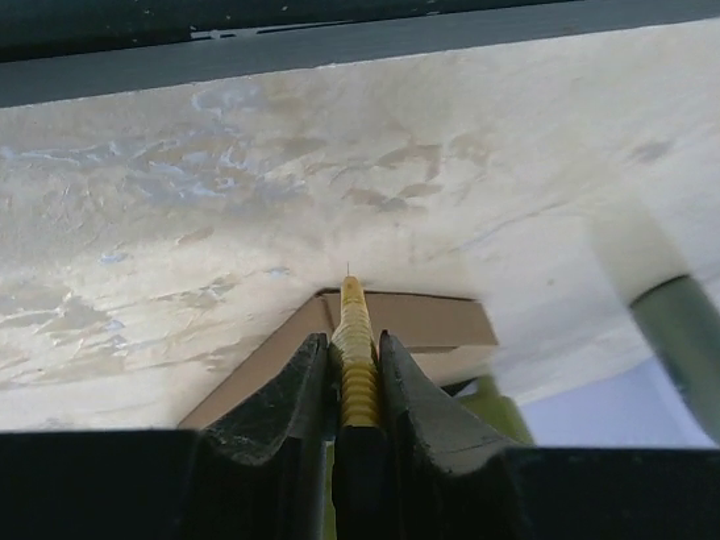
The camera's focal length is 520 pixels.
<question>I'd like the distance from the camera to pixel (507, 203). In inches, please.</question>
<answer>9.5 in</answer>
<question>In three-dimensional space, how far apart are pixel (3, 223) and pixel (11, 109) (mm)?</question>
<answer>46 mm</answer>
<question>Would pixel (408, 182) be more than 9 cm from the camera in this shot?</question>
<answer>Yes</answer>
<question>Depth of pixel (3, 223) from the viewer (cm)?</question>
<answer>15.6 cm</answer>
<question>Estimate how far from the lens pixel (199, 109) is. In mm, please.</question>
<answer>143 mm</answer>
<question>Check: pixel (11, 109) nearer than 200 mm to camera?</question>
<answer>Yes</answer>
